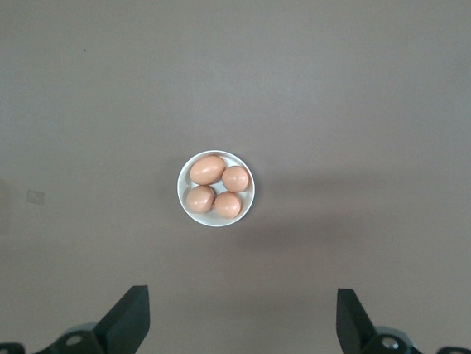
the topmost egg real width = 4 cm
the topmost egg overall length = 6 cm
estimated width of the bowl = 12 cm
the bowl range from camera = 51 cm
